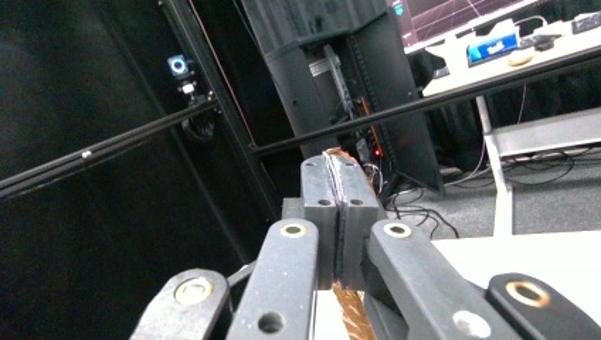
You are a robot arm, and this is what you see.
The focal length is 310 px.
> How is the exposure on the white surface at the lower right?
It is very bright and looks washed out, with almost no detail.
> Between the surface at (459, 55) and the point seen at (333, 91), how far is it? No need to be exact.
3 ft.
> Which is closer to the camera if you compare the surface at (48, 105) and the surface at (583, 74)?
The surface at (48, 105).
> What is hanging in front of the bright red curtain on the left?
The curtain is black, not red.
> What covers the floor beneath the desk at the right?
The floor there is covered in grey carpet, with cables lying across it.
